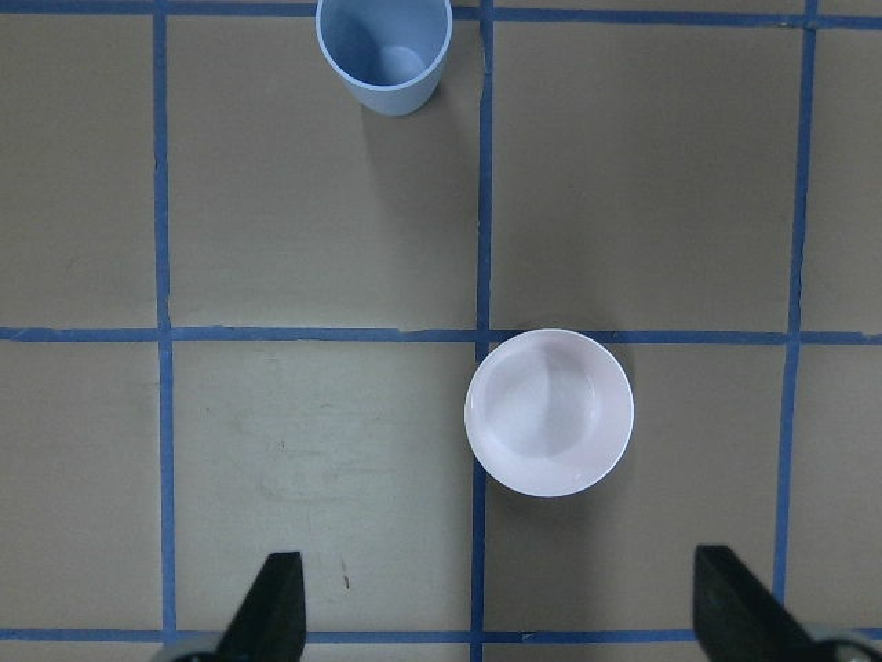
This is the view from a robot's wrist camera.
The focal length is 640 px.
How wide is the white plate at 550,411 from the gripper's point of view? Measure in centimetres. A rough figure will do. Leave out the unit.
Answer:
12
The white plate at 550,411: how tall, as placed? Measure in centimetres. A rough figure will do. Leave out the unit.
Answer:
4
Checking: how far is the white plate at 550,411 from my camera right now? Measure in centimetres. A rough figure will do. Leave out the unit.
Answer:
49
